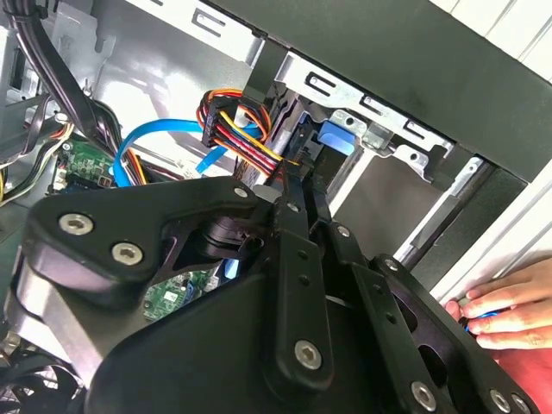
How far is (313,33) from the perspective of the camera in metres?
0.121

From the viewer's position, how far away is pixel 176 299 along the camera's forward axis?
383mm

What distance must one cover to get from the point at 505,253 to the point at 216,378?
43.0 cm

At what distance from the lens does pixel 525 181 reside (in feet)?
0.491

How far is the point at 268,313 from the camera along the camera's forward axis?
0.248 ft

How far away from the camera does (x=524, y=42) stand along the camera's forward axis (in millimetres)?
288

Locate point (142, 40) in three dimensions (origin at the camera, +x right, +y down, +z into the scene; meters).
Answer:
(-0.107, -0.134, 0.275)

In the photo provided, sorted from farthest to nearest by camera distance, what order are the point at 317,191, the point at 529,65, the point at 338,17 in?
the point at 529,65, the point at 317,191, the point at 338,17

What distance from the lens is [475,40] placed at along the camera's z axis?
0.407 ft

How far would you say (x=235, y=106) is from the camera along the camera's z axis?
6.51 inches

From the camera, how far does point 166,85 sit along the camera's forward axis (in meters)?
0.292

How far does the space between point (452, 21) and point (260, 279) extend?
0.372 ft

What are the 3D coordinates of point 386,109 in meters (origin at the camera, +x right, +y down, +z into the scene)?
(0.046, -0.039, 0.139)

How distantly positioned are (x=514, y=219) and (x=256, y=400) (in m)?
0.406

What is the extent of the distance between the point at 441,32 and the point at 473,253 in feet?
1.100

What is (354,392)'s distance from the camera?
7.1 cm

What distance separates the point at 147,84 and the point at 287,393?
290mm

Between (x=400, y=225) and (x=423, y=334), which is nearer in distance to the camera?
(x=423, y=334)

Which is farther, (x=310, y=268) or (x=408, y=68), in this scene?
(x=408, y=68)

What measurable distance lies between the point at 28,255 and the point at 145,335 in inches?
1.15

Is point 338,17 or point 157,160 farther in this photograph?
point 157,160

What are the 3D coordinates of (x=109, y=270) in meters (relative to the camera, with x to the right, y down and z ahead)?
(-0.032, 0.013, 0.067)

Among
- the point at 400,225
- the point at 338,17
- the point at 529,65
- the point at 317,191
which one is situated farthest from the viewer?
the point at 529,65
